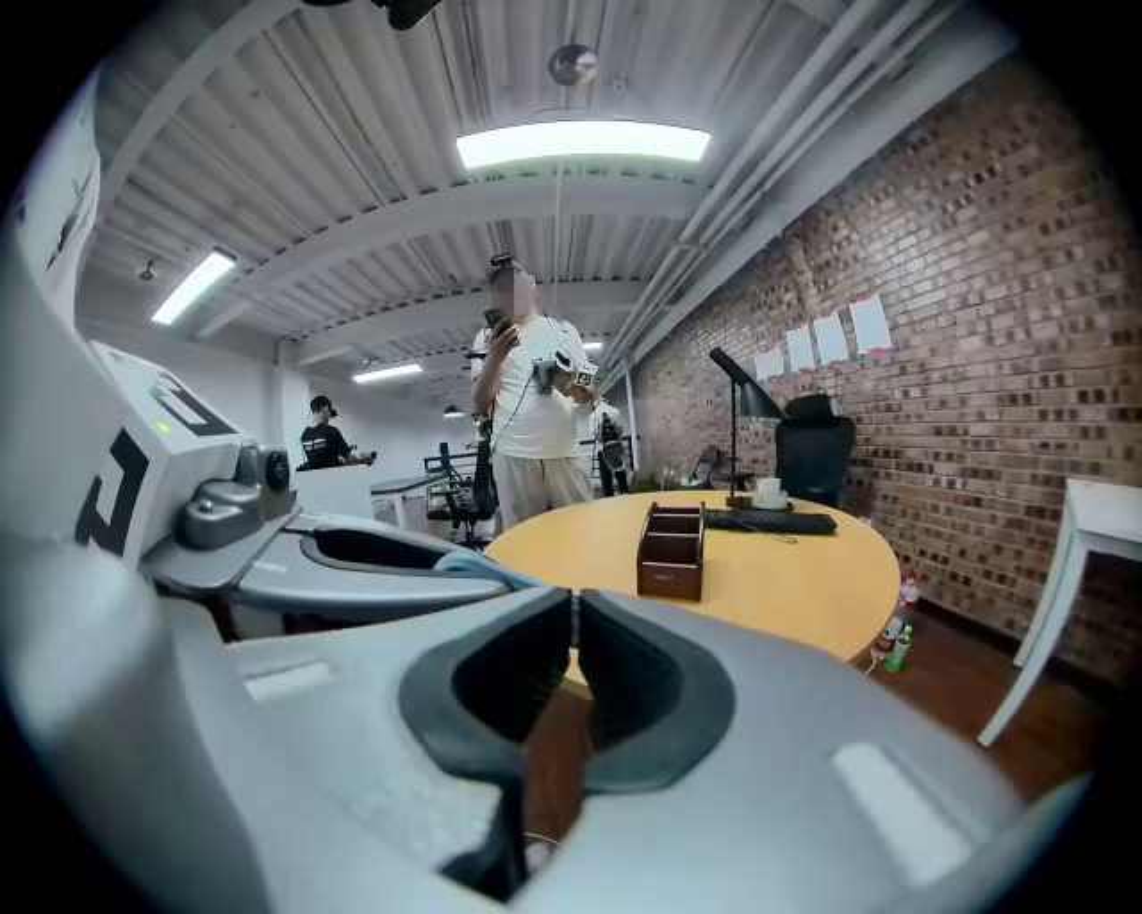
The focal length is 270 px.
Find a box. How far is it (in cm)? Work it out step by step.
Location: (670, 550)
Endpoints: (637, 550), (702, 552)
Size in the image = sqrt((702 - 637)**2 + (552 - 550)**2) = 65 px
Actual size ~ 10.6 cm
Depth = focal length * actual size / size in the image = 270 * 10.6 / 65 = 44.0 cm
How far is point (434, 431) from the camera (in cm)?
490.7
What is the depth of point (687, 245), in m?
1.850
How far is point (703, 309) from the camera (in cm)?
255.4
